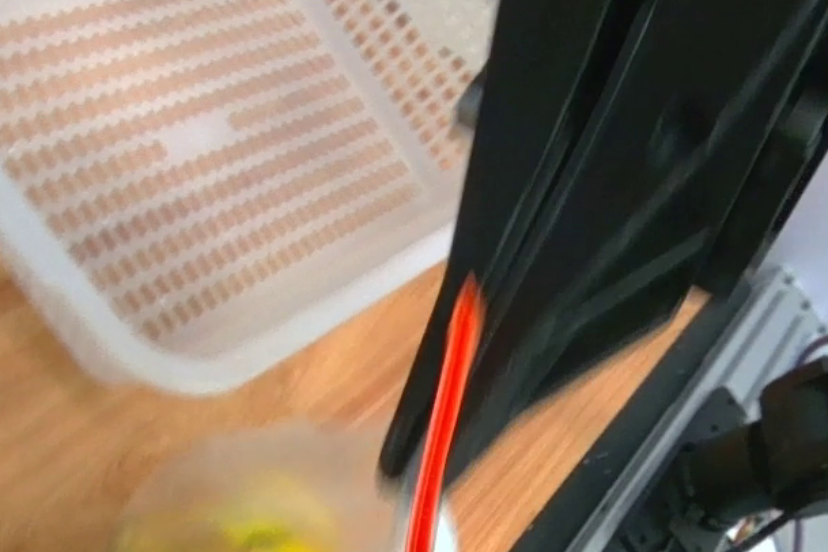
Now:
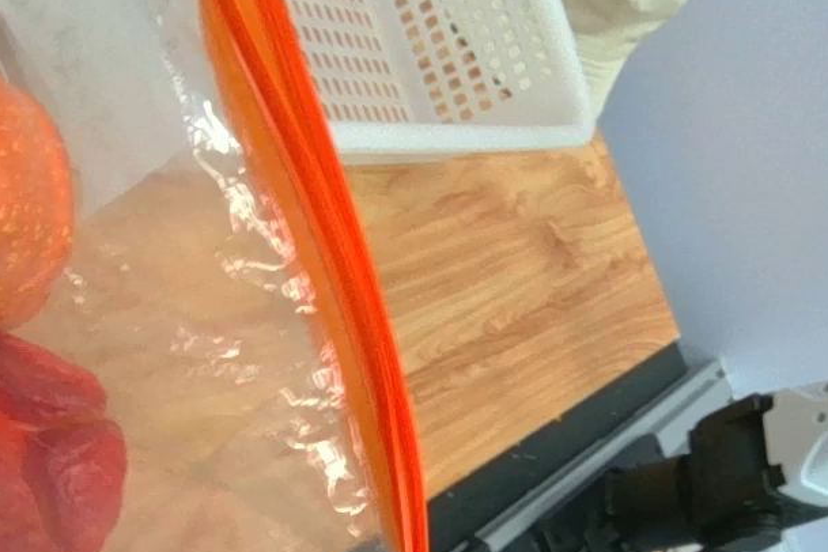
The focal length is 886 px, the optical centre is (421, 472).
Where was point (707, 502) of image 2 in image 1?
[783, 470]
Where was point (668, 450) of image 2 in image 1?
[741, 402]
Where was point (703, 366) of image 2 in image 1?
[769, 279]
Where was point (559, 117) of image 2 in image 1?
hidden
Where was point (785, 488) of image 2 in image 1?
out of view
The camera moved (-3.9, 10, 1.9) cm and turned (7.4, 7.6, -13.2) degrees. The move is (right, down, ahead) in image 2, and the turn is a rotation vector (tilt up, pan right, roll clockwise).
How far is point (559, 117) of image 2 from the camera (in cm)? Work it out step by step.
In image 1: hidden, so can't triangulate
Estimated depth: about 52.5 cm
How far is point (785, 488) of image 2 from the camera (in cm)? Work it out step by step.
In image 1: out of view, so can't triangulate
Estimated depth: about 50.9 cm
